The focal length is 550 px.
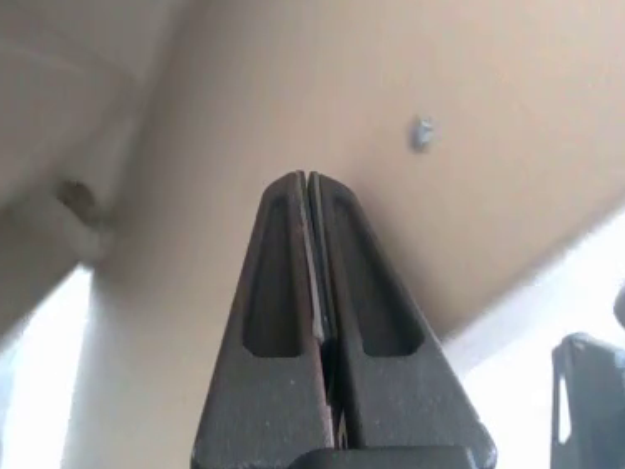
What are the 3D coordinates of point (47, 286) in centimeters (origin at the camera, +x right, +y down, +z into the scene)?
(-31.8, 6.3, 62.3)

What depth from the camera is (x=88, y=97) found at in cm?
44.6

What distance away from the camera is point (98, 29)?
46.3 centimetres

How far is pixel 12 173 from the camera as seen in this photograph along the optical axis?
35.8cm

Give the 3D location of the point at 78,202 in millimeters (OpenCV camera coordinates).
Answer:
(-263, -36, 587)

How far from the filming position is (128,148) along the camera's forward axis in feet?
1.72

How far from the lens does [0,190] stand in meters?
0.34

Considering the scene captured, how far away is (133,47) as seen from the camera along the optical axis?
18.23 inches

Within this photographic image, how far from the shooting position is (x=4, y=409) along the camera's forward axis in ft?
2.07

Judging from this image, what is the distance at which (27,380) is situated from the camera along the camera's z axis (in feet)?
2.17

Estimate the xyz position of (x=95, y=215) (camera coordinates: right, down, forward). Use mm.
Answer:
(-245, -22, 592)

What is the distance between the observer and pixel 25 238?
2.100ft
